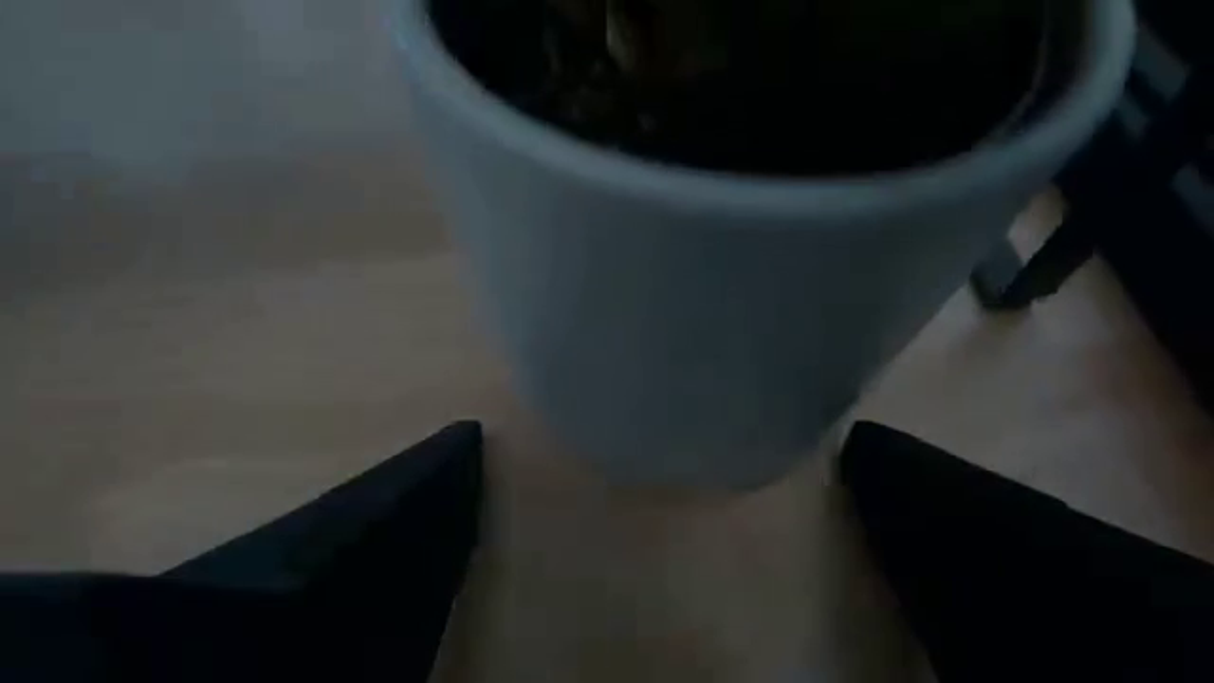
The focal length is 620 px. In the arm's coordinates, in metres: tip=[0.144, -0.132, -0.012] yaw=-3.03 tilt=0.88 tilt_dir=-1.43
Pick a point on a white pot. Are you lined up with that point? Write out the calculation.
White pot: at (706, 296)
Going straight down, the gripper lands at: (670, 447)
Error right in the image ≈ 0.000 m
Error up in the image ≈ -0.007 m, ignoring height (the point only appears above the landing spot because of the viewpoint)
Image right, in the arm's axes = (cos(yaw), sin(yaw)) = (cos(-3.03), sin(-3.03)) = (-0.994, -0.111)
Image up, in the arm's axes = (-sin(yaw), cos(yaw)) = (0.111, -0.994)
Move = error right * image right + error up * image up = 0.000 * (-0.994, -0.111) + (-0.007) * (0.111, -0.994) = (-0.001, 0.007) m
New position = tip + move = (0.144, -0.132) + (-0.001, 0.007) = (0.143, -0.125) m
Length of the move = sqrt((-0.001)^2 + 0.007^2) = 0.007 m
Lined up (within 0.02 m)? 0.007 < 0.02, so yes
